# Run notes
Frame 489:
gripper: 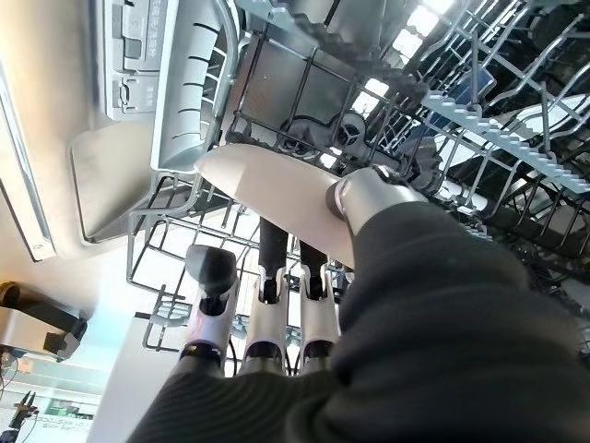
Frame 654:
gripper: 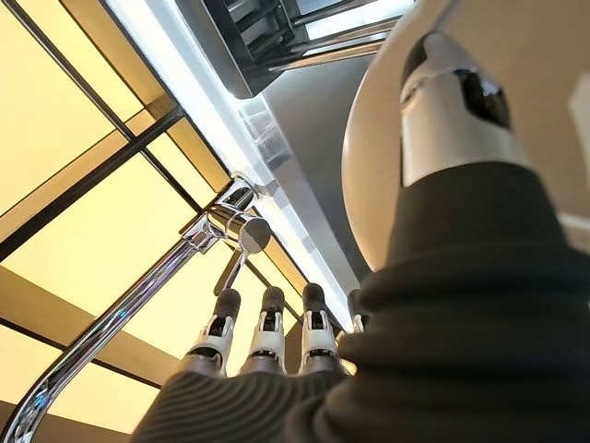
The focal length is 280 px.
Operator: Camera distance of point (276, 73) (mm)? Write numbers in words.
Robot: two hundred sixty-nine millimetres
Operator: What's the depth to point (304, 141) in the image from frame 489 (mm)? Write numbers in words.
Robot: two hundred twenty-eight millimetres
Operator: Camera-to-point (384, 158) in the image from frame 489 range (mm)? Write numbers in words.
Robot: two hundred fifty-four millimetres
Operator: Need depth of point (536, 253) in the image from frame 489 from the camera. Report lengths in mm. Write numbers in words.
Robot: three hundred seven millimetres
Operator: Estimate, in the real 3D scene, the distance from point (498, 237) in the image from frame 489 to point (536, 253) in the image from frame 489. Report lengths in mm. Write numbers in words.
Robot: fifty-six millimetres
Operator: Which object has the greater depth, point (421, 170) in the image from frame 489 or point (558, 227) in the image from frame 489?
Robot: point (558, 227) in the image from frame 489
